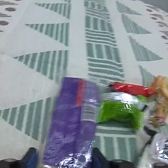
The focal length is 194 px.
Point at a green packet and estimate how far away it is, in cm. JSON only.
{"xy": [120, 111], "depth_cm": 20.2}
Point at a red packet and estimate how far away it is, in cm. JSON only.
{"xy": [129, 88], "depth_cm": 22.4}
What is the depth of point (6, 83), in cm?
20.8
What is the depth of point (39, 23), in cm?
29.4
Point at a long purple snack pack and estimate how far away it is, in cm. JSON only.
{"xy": [71, 124], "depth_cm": 15.1}
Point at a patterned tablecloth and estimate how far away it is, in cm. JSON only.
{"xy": [41, 18], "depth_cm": 30.3}
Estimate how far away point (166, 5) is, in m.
1.295
